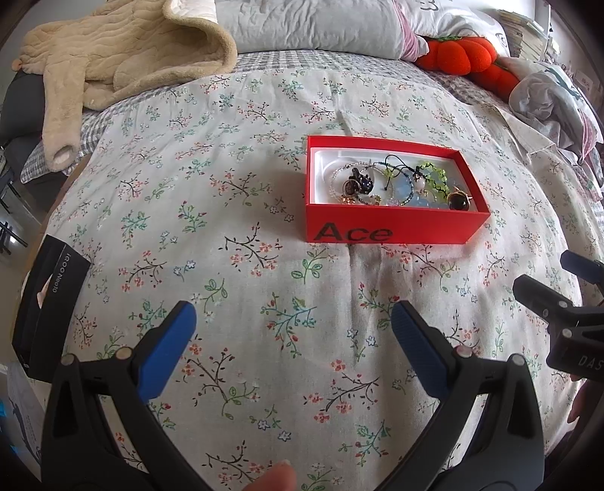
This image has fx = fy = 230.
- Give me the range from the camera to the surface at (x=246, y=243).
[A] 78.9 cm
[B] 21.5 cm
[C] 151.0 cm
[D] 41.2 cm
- [B] 21.5 cm
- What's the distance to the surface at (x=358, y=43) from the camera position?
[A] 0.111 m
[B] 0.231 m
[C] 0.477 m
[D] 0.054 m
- [C] 0.477 m
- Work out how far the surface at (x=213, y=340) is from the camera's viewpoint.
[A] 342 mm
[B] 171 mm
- [B] 171 mm
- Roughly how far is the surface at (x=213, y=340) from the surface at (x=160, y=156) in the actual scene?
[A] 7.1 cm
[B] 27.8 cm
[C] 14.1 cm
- [B] 27.8 cm
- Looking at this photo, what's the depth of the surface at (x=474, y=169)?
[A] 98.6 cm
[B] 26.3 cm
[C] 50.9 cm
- [B] 26.3 cm
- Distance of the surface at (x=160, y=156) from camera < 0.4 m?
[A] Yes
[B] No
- [A] Yes
